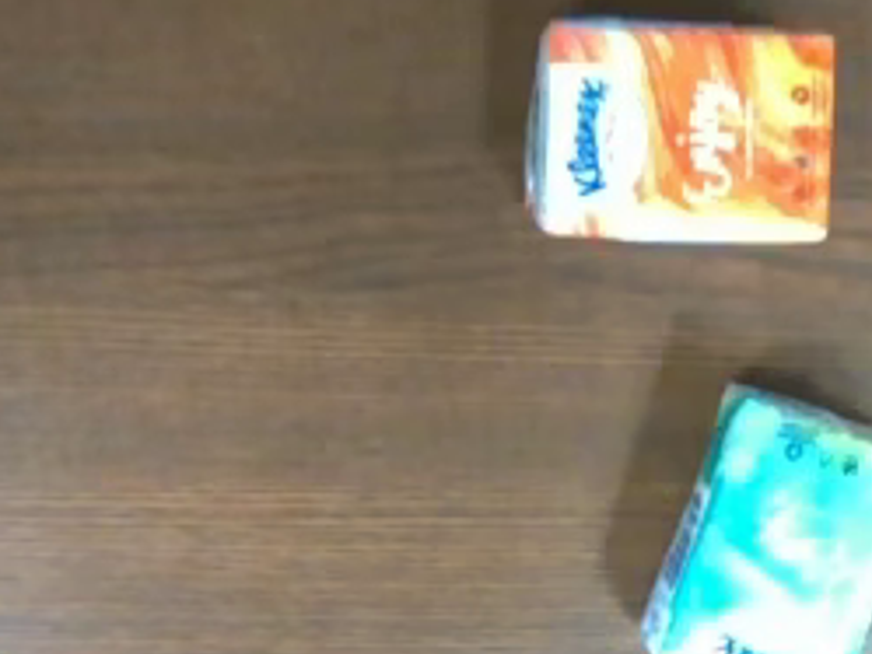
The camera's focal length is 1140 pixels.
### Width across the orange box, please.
approx. 5.4cm

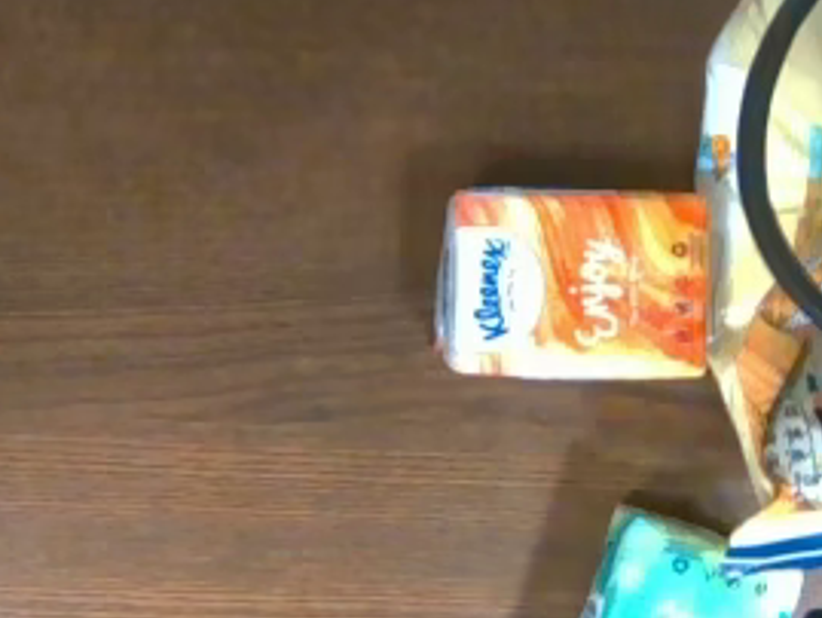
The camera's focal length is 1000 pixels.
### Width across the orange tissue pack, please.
approx. 5.4cm

